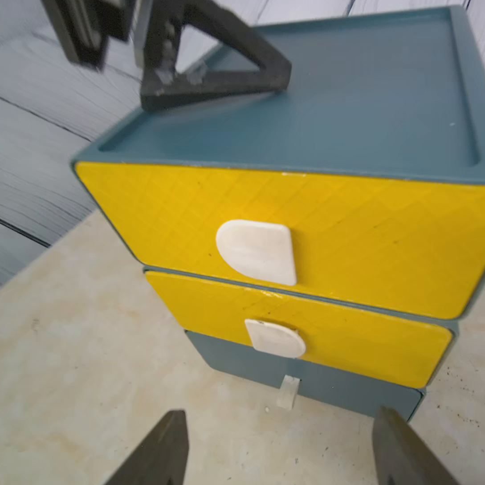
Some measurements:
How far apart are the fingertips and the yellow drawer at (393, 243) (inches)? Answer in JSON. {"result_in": 2.7}
